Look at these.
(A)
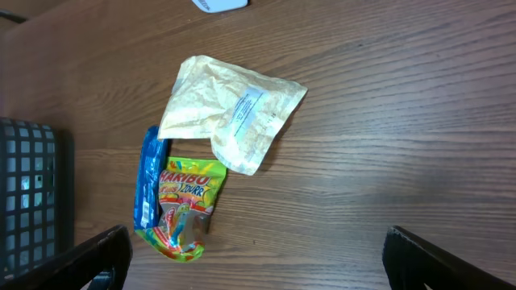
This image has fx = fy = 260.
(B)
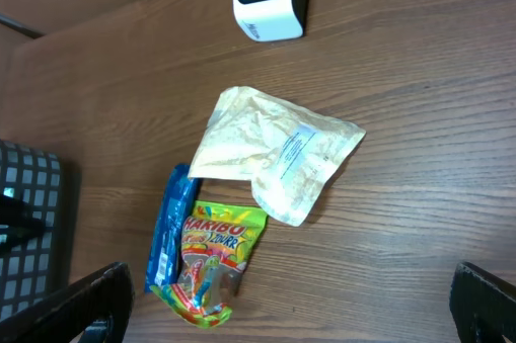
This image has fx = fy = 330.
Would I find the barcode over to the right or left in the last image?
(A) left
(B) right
A
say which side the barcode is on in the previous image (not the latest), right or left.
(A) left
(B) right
A
